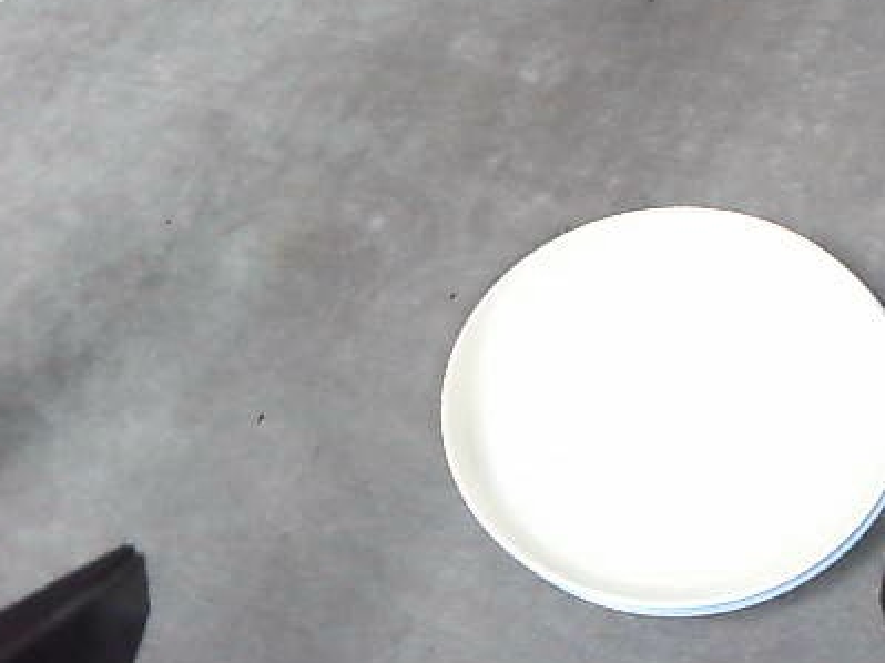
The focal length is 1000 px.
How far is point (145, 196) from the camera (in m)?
0.653
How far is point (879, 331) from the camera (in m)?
0.438
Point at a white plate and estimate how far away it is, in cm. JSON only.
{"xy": [677, 393], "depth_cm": 46.4}
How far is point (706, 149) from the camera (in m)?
0.546
